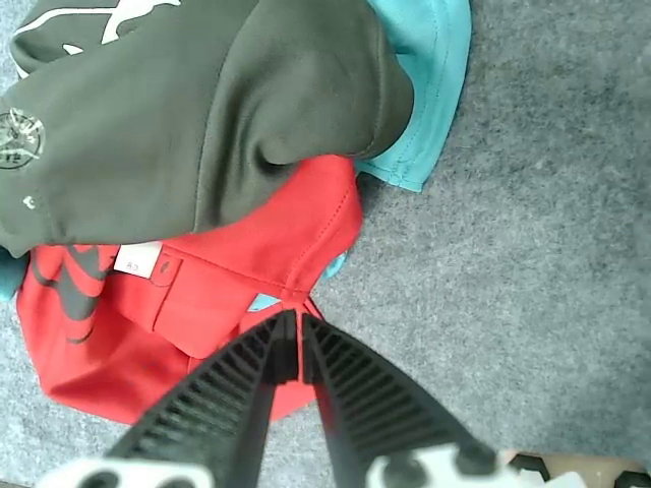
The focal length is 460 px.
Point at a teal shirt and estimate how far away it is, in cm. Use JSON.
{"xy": [431, 60], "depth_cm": 21.7}
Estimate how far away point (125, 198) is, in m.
0.173
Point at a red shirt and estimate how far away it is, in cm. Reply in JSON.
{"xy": [233, 276], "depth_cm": 20.4}
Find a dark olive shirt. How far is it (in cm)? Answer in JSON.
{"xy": [203, 112], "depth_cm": 16.4}
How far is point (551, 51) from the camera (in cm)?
22.2
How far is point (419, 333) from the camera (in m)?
0.256
